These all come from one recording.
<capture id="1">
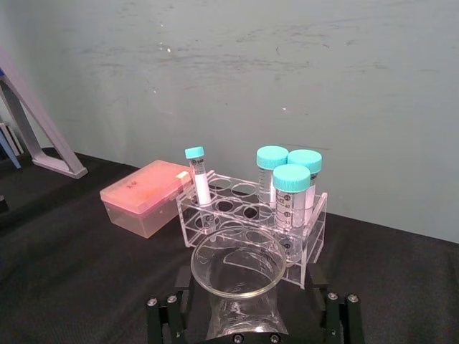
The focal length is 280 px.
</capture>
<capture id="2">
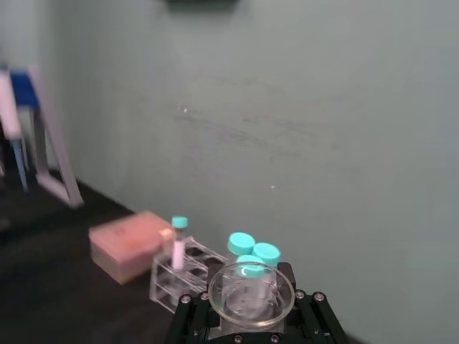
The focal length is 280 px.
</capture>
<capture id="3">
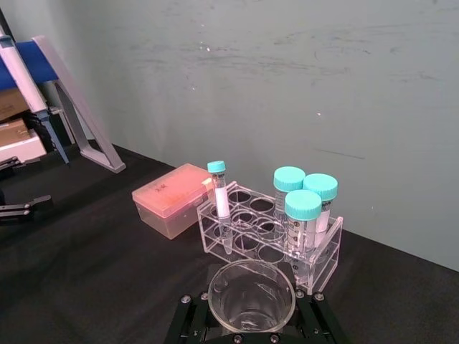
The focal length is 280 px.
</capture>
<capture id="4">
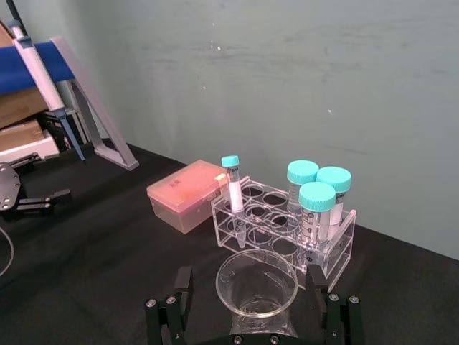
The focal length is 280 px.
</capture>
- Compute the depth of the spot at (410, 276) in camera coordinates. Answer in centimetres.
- I'd say 31.6 cm.
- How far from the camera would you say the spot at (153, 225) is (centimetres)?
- Depth: 44.8 cm.
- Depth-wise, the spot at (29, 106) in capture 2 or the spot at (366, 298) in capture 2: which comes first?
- The spot at (29, 106) in capture 2 is in front.
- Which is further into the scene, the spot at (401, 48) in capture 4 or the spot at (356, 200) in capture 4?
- Looks like the spot at (356, 200) in capture 4.
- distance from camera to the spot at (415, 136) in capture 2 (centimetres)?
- Roughly 53.8 cm.
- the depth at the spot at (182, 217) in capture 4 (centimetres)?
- Around 40.5 cm.
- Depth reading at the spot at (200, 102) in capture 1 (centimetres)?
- Around 77.6 cm.
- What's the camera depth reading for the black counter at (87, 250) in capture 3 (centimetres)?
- Looks like 40.9 cm.
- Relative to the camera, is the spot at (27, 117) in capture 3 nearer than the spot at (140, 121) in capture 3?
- nope
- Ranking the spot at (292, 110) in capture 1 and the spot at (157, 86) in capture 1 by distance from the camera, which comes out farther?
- Probably the spot at (157, 86) in capture 1.
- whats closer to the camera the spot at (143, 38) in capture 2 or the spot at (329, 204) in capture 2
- It looks like the spot at (329, 204) in capture 2 is nearer.
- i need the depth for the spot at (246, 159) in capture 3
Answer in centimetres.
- The camera is 86.3 cm from the spot at (246, 159) in capture 3.
